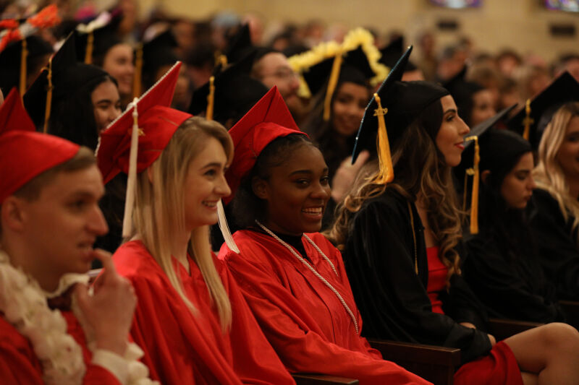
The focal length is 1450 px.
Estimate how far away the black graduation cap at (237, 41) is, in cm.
1100.7
